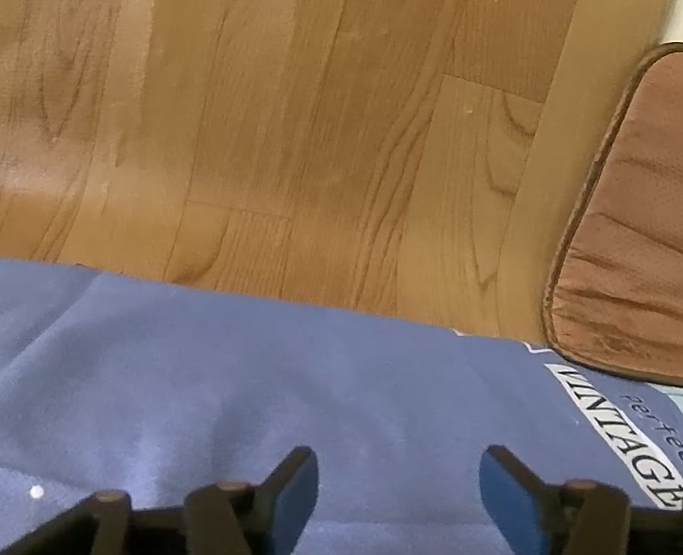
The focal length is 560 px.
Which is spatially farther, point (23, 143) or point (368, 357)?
point (23, 143)

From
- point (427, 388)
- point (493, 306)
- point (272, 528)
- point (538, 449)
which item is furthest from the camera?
point (493, 306)

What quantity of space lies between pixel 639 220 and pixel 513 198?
12.0 centimetres

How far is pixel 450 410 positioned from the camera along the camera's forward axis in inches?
11.35

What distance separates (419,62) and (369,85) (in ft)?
0.141

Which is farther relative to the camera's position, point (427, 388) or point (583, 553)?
point (427, 388)

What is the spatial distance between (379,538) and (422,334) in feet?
0.678

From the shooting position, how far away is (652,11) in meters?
0.394

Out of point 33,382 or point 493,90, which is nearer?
point 33,382

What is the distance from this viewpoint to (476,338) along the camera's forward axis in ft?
1.295

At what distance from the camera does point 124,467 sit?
194mm

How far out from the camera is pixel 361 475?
22.1 cm

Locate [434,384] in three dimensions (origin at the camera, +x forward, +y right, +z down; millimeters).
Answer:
(314, 53, 61)

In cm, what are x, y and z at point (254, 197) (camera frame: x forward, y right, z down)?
(44.4, -7.1, -6.4)

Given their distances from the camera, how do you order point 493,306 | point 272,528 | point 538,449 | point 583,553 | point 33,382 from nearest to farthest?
point 583,553, point 272,528, point 33,382, point 538,449, point 493,306

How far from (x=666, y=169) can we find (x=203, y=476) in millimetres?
447

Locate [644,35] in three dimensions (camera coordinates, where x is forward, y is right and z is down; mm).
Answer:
(403, 255, -220)

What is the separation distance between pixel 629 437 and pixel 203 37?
41.2 cm

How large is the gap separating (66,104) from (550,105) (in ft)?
1.317

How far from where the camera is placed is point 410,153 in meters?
0.440

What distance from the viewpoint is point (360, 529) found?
0.190 metres

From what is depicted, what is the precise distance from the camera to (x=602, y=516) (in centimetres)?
8.2

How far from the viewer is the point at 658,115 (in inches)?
16.38
